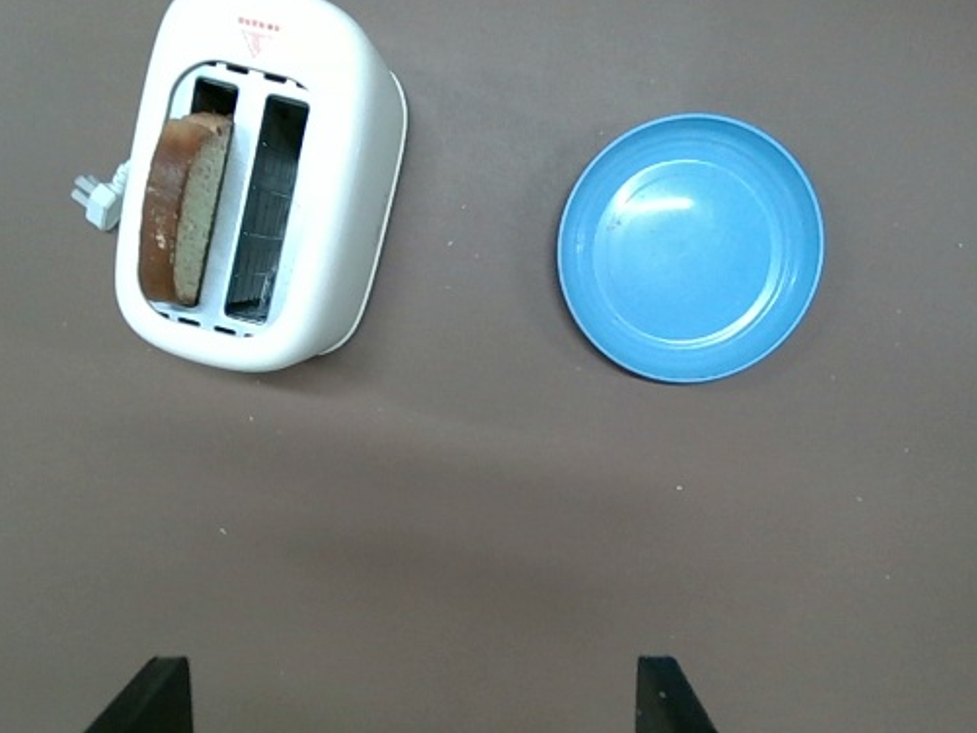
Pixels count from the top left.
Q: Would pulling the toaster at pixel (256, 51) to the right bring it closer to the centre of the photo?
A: yes
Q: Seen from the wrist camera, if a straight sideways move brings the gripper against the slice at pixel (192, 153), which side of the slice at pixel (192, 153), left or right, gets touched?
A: right
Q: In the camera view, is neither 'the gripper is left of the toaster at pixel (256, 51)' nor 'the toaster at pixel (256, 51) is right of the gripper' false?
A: no
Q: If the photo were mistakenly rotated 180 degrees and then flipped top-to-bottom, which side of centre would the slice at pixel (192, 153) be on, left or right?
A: right
